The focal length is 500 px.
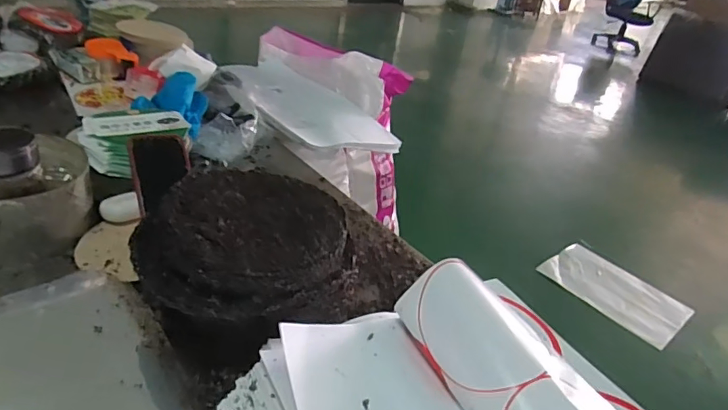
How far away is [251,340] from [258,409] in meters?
0.08

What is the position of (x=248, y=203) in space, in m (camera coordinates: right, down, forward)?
(-0.136, -0.002, 0.597)

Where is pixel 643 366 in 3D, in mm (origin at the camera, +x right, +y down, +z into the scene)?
(895, 516, 1613)

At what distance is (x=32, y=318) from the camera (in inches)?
21.45

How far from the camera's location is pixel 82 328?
1.777 feet

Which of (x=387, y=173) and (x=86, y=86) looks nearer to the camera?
(x=86, y=86)

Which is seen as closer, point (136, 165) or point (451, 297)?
point (451, 297)

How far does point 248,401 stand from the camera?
0.50 m

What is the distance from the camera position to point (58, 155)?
0.73 m

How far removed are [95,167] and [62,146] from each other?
77mm

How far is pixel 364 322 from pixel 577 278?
1490 millimetres

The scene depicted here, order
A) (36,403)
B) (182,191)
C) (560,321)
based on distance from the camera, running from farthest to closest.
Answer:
1. (560,321)
2. (182,191)
3. (36,403)

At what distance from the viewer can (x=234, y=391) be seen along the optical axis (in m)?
0.50

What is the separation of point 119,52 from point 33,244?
644 millimetres

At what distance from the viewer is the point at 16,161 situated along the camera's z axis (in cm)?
60.2

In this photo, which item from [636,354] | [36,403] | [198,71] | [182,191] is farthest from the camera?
[636,354]

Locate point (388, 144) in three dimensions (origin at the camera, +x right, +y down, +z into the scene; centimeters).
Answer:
(5.8, -14.4, 119.5)

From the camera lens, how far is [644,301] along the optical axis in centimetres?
179.2

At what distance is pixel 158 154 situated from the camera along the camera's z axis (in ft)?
2.38

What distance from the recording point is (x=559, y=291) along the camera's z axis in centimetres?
189.3

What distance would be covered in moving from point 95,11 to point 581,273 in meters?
1.79

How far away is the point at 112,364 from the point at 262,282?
178mm

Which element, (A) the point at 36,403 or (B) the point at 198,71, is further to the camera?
(B) the point at 198,71
